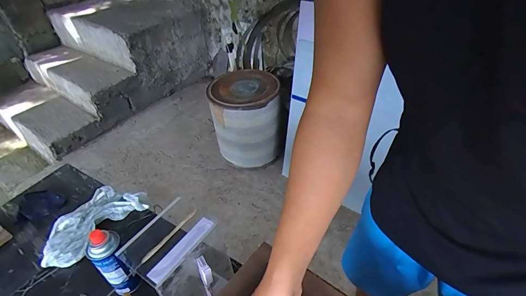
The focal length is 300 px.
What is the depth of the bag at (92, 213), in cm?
85.0
